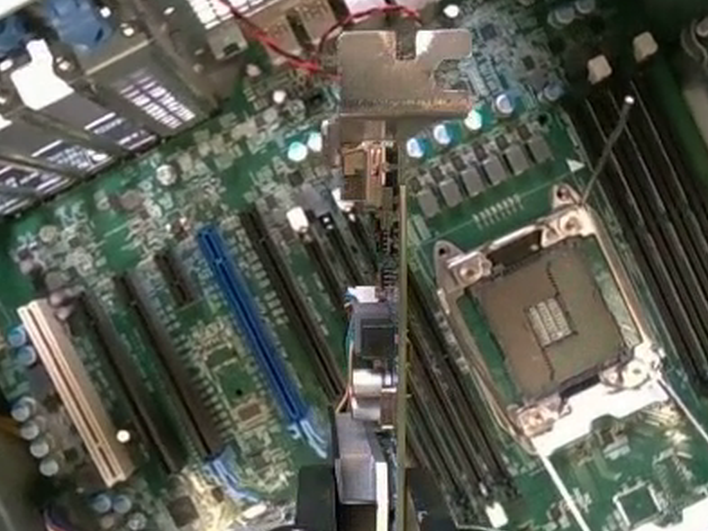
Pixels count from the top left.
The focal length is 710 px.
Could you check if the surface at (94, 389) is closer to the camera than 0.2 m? No.
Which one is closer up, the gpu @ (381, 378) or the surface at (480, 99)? gpu @ (381, 378)
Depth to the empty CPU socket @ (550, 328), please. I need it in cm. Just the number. 30.8
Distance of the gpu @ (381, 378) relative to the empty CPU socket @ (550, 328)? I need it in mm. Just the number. 175
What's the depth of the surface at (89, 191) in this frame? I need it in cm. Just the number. 30.6
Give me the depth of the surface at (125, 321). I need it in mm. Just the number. 306
